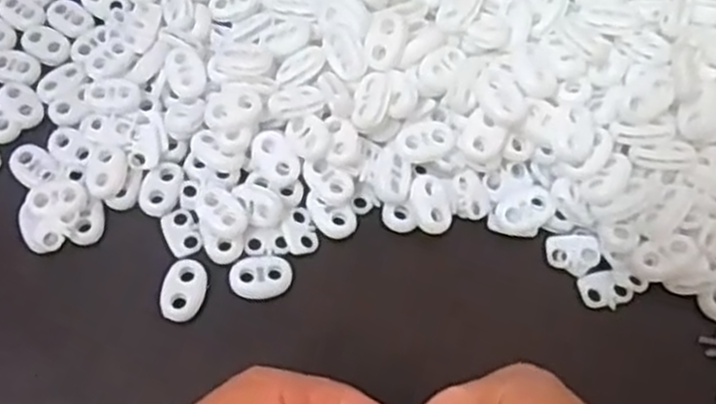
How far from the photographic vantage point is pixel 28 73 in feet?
1.009

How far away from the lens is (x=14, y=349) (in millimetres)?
270

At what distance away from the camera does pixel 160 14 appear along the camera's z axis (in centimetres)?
31.6

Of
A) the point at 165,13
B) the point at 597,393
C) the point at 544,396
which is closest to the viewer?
the point at 544,396

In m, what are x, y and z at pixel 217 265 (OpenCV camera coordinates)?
(-0.052, 0.023, 0.287)

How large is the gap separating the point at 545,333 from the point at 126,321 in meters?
0.149

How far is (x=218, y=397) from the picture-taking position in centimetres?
21.0

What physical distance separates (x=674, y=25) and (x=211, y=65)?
6.99 inches

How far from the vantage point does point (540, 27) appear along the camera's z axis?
305 millimetres

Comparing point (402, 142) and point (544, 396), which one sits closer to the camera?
point (544, 396)

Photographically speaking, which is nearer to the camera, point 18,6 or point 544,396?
point 544,396

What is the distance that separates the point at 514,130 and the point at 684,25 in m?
0.080

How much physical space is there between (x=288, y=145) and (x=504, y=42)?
0.298 ft

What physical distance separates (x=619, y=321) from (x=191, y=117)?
0.566 ft

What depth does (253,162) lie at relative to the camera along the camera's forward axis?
0.300 m

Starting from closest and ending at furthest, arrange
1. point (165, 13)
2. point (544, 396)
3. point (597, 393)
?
point (544, 396) → point (597, 393) → point (165, 13)

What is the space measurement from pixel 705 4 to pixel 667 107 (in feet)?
0.163

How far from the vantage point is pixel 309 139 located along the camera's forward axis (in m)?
0.287

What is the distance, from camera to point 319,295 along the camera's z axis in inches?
11.31

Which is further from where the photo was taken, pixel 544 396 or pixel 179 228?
pixel 179 228

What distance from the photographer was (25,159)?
292 mm

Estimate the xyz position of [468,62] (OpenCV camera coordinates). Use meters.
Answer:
(0.041, -0.053, 0.299)

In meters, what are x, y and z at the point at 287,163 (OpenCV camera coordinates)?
(-0.027, -0.015, 0.296)
